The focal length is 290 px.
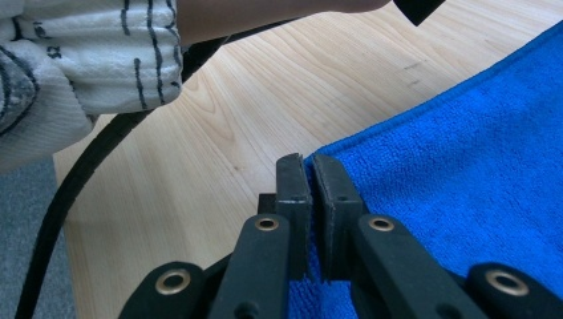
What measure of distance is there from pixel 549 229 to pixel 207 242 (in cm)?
19.3

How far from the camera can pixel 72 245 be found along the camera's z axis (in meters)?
0.181

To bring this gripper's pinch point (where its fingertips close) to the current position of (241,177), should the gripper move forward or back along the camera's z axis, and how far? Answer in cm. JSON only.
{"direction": "forward", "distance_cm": 9.5}

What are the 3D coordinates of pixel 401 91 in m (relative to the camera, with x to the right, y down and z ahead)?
(0.109, -0.061, 0.260)

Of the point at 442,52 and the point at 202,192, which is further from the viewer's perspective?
the point at 442,52

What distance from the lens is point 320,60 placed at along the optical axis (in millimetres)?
296

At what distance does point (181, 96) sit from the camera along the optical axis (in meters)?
0.271

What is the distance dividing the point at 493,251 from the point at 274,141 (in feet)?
0.503

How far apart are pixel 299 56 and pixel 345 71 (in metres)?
0.053

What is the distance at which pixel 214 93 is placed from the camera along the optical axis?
27.0 centimetres

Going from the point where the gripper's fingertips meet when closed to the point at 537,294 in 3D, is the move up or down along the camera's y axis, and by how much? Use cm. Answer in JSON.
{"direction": "down", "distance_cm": 1.7}

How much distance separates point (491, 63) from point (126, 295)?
359mm

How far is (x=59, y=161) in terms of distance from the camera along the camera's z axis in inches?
8.90

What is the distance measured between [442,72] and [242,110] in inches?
7.65

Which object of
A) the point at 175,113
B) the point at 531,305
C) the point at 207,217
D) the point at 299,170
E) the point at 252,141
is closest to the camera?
the point at 531,305

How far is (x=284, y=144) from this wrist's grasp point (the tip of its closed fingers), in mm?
115

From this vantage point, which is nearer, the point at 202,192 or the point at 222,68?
the point at 202,192

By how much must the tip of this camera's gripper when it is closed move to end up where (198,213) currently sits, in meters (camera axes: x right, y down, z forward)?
(-0.063, 0.029, 0.079)

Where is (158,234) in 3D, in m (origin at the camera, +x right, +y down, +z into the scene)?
(-0.078, 0.048, 0.183)

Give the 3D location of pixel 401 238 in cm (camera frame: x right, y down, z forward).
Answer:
(2.7, 1.8, 6.4)

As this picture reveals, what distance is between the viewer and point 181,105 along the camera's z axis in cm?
26.2

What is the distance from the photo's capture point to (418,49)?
300mm

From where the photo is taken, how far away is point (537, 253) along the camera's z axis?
14.7 cm

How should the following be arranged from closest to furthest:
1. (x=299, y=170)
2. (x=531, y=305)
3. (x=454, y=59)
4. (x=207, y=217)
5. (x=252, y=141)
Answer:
(x=531, y=305) → (x=299, y=170) → (x=207, y=217) → (x=252, y=141) → (x=454, y=59)

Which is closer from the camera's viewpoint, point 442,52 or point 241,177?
point 241,177

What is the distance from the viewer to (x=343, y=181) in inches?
3.42
